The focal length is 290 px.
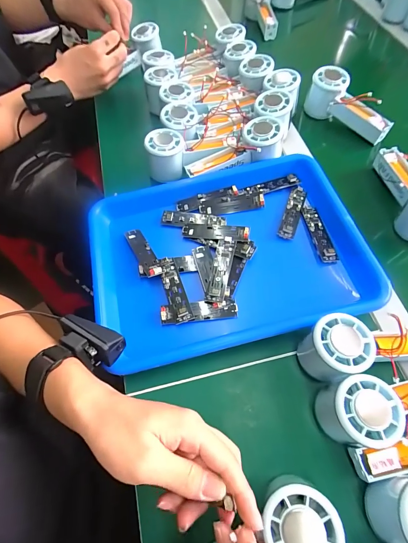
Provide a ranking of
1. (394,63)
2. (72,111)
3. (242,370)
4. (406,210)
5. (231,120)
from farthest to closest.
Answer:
(394,63)
(72,111)
(231,120)
(406,210)
(242,370)

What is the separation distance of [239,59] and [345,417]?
0.576 m

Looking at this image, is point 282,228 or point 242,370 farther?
point 282,228

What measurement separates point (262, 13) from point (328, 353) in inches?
30.47

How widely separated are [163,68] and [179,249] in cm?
35.4

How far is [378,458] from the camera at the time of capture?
0.846 ft

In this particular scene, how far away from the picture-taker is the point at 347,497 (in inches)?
10.61

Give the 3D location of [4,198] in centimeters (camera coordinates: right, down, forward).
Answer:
(-39.1, -14.4, 57.5)

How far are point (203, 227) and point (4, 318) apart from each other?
261 millimetres

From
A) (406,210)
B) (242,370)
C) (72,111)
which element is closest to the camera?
(242,370)

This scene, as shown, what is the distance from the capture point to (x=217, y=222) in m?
0.419

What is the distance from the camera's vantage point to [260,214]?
1.390 feet

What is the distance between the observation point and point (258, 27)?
2.369 feet

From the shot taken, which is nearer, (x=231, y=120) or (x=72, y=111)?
(x=231, y=120)

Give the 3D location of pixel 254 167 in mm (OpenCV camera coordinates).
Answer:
(75, -152, 438)

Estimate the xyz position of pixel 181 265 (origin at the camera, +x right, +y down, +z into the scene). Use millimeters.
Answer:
(-30, -8, 387)

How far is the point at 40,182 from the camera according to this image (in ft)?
1.975

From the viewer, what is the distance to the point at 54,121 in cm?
64.7

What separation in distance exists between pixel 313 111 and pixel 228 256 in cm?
34.6

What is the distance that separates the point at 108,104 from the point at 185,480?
0.626 meters

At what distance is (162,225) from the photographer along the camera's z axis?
16.91 inches

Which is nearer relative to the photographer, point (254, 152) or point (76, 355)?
point (76, 355)

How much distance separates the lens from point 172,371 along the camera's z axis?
0.333 m
